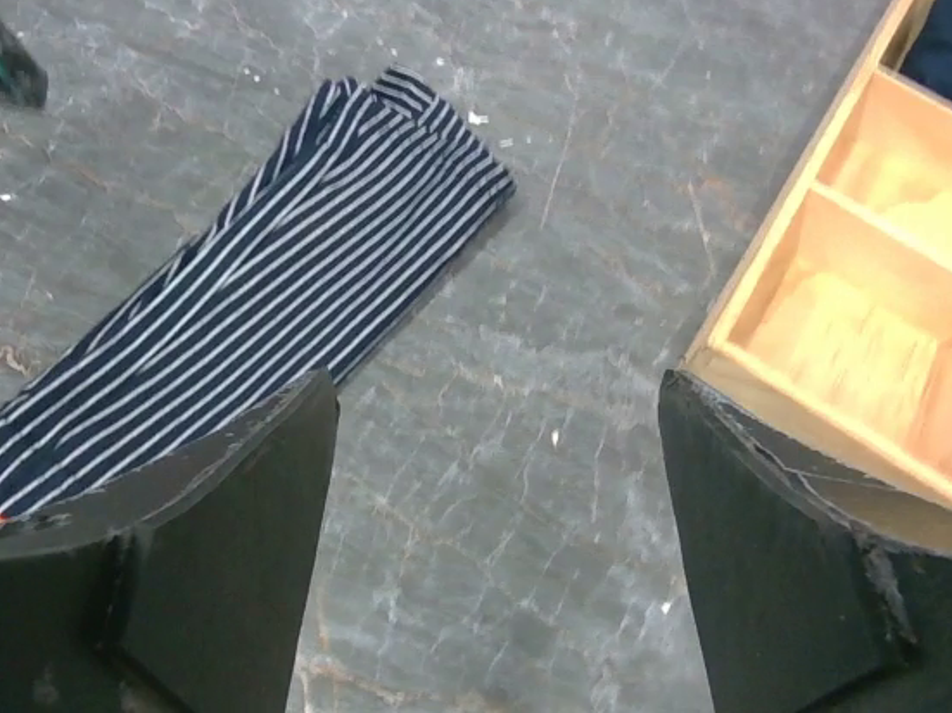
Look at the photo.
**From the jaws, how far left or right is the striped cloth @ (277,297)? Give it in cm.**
9.4 to the left

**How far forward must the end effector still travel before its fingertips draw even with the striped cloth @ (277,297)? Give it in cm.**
11.8

